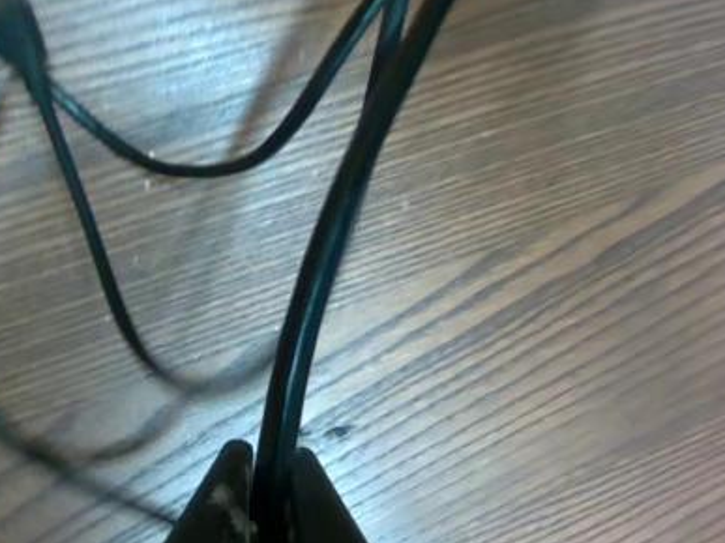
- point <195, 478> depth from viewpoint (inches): 9
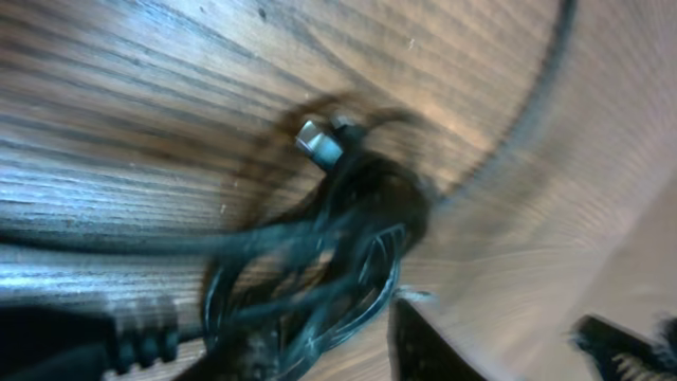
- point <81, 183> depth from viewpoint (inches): 4
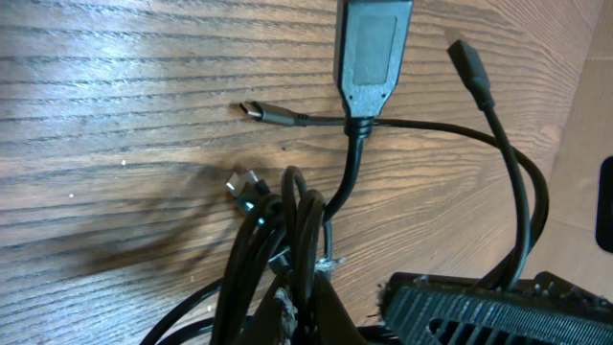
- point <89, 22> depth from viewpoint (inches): 4
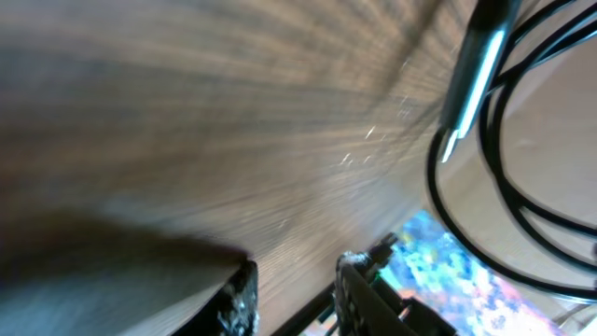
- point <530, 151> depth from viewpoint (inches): 31
